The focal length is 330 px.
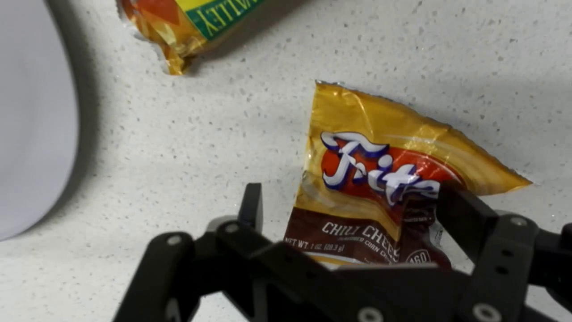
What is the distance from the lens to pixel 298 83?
19.2 cm

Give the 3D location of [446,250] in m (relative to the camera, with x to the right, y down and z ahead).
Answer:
(0.119, 0.071, 0.248)

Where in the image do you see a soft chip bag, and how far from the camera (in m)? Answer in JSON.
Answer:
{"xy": [371, 179], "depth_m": 0.184}

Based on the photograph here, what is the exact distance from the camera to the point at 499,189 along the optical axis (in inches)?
6.80

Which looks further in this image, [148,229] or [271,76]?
[148,229]

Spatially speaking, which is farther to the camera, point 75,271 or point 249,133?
point 75,271

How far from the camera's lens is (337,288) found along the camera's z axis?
0.254 ft

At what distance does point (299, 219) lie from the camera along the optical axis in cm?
22.1

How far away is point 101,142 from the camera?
21.1 centimetres

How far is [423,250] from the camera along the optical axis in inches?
8.31

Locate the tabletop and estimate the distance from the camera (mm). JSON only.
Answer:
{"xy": [188, 148], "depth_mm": 212}

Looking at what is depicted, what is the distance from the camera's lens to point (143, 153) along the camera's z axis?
0.704 feet

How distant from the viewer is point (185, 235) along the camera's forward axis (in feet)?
0.36

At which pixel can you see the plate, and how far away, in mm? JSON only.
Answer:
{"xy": [31, 121], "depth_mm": 199}

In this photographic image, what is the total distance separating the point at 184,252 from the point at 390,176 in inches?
4.61

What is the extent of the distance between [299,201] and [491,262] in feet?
0.46

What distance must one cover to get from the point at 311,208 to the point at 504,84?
0.14 m

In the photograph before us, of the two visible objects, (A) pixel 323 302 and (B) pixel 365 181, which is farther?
(B) pixel 365 181

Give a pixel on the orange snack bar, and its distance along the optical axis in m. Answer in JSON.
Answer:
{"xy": [192, 27], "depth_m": 0.154}

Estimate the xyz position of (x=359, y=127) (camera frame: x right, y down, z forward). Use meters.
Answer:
(0.039, -0.017, 0.183)
